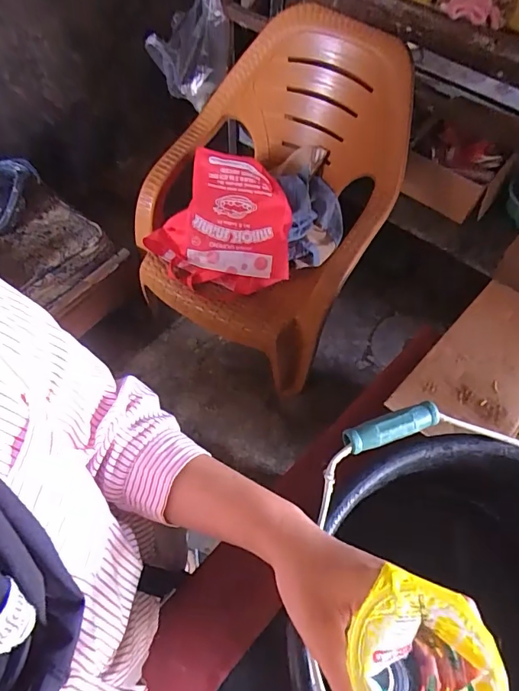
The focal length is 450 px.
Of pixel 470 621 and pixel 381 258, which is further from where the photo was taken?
pixel 381 258

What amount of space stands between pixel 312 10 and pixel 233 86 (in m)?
0.274

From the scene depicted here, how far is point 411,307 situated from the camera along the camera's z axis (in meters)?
1.393

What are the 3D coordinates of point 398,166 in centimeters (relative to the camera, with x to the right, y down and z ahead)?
(34.5, -44.6, 111.3)

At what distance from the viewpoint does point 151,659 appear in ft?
1.566

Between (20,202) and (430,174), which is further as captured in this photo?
(430,174)

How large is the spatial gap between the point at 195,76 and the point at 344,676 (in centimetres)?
146.7

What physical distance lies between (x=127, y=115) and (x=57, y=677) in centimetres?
163.0

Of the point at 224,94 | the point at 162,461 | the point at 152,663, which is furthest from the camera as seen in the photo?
the point at 224,94

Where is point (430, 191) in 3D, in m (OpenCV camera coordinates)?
(0.509, -0.459, 1.326)

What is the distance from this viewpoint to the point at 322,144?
118.1 cm

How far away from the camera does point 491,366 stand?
508mm

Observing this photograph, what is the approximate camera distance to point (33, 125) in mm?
1366

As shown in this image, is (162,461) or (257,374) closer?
(162,461)

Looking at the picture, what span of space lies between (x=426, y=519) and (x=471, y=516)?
0.043m

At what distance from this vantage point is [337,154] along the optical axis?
3.979 ft

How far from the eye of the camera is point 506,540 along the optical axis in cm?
41.3

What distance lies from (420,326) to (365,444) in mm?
1113

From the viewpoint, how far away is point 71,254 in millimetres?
1121

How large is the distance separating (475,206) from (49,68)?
1304mm

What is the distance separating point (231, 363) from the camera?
1375mm

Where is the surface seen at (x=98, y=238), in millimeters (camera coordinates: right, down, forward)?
(-411, -273, 1137)

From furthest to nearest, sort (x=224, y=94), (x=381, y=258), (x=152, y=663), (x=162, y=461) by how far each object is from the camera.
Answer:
(x=381, y=258)
(x=224, y=94)
(x=152, y=663)
(x=162, y=461)
